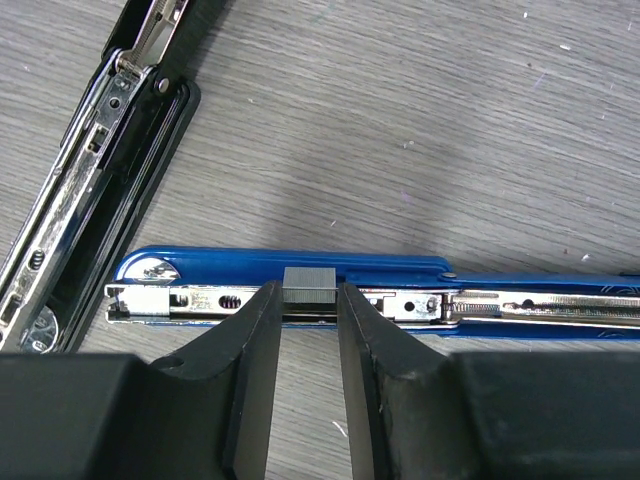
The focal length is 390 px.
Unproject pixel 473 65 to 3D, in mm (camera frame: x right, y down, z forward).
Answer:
(69, -77, 168)

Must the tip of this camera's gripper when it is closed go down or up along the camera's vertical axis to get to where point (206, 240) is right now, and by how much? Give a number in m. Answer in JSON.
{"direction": "up", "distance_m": 0.020}

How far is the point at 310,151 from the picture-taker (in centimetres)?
17.6

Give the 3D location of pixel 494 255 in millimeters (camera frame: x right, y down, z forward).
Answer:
(81, 5, 176)

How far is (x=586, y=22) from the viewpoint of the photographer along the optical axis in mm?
164

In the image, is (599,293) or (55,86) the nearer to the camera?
(599,293)

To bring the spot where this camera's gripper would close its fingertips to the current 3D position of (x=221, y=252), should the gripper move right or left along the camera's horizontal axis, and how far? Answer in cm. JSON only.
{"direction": "left", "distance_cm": 3.9}

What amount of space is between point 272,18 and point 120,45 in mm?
64

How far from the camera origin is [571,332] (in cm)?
16.2

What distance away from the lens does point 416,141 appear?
0.17 meters

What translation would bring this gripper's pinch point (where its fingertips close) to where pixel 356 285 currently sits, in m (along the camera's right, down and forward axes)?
(0.019, -0.001, 0.010)

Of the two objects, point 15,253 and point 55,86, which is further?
point 55,86

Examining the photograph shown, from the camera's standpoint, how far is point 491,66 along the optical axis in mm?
168

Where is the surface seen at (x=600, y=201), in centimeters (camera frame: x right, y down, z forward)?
(12.6, -1.9, 17.1)

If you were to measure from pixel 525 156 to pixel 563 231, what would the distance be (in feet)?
0.12

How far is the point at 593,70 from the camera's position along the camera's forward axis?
0.544ft

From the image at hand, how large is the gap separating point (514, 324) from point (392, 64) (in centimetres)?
12.2

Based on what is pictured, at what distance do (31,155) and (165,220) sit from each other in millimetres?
71

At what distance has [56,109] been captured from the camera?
180 millimetres

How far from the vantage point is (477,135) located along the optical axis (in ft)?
0.56

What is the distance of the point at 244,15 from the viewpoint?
6.75 inches

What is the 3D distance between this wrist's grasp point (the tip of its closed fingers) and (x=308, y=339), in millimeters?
44

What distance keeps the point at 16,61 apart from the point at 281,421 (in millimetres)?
209

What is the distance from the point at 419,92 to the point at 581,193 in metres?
0.08
